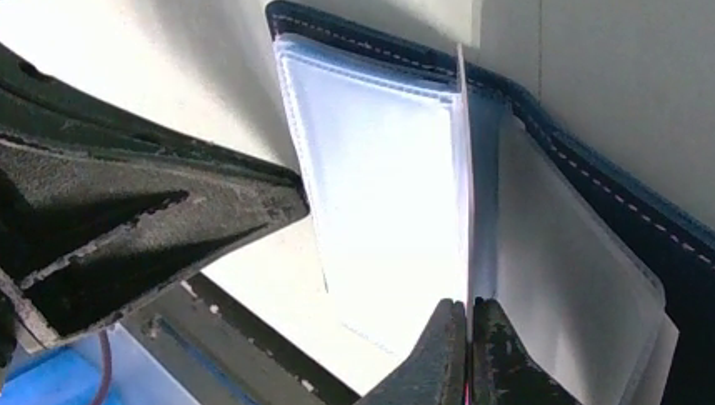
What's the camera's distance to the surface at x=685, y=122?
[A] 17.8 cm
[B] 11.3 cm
[B]
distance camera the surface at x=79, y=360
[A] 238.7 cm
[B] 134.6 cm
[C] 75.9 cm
[C]
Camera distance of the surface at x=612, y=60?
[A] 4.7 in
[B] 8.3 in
[A]
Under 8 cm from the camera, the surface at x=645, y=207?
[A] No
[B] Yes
[A]
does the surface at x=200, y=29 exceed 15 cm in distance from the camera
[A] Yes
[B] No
[A]
